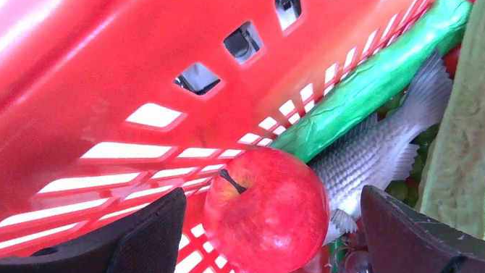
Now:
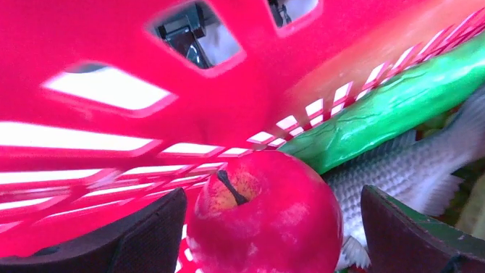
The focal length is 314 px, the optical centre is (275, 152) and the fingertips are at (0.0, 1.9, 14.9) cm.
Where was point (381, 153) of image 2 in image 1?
[352, 136]
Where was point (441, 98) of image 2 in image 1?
[391, 83]
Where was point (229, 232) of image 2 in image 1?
[235, 218]
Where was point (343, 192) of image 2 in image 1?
[326, 174]
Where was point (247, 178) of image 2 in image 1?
[244, 173]
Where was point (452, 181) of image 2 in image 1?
[411, 149]
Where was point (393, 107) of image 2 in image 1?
[353, 97]
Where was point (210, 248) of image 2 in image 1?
[222, 234]
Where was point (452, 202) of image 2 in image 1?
[413, 165]
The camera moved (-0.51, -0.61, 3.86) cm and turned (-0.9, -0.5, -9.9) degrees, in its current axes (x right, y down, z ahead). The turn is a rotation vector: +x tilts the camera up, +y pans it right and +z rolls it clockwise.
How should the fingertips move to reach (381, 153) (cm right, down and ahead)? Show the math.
Same point in image 1: (352, 136)
Lens distortion: small
Without the rotation = (352, 136) rotated by (0.9, 0.5, 9.9) degrees = (357, 145)
Parallax in x = 357 - 381 = -24 px
Pixels from centre = 357 - 275 = 82 px
Depth = (focal length × move right - pixels from centre × move ahead) / parallax = (314 × (-0.51) - 82 × 3.86) / (-24) = (-160.14 - 316.52) / (-24) = -476.66 / (-24) = 19.9 cm
Right of the camera = (x - centre x) × depth / focal length = (381 - 275) × 19.9 / 314 = 6.7 cm
Down from the camera = (y - centre y) × depth / focal length = (153 - 152) × 19.9 / 314 = 0.1 cm
Offset = (right, down, depth) - fingertips = (6.7, 0.1, 19.9) - (0.0, 1.9, 14.9) = (6.7, -1.8, 5.0) cm
If I closed now, would that point be between the fingertips? no
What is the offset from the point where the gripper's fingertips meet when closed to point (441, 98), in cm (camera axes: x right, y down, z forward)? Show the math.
Same point in image 1: (391, 83)
Lens distortion: small
Without the rotation = (391, 83) rotated by (0.9, 0.5, 9.9) degrees = (405, 99)
Parallax in x = 405 - 441 = -36 px
Pixels from centre = 405 - 275 = 130 px
Depth = (focal length × move right - pixels from centre × move ahead) / parallax = (314 × (-0.51) - 130 × 3.86) / (-36) = (-160.14 - 501.8) / (-36) = -661.94 / (-36) = 18.4 cm
Right of the camera ≈ 9.9 cm
Down from the camera ≈ -3.2 cm
Offset = (right, down, depth) - fingertips = (9.9, -3.2, 18.4) - (0.0, 1.9, 14.9) = (9.9, -5.1, 3.5) cm
If I closed now, would that point be between the fingertips? no
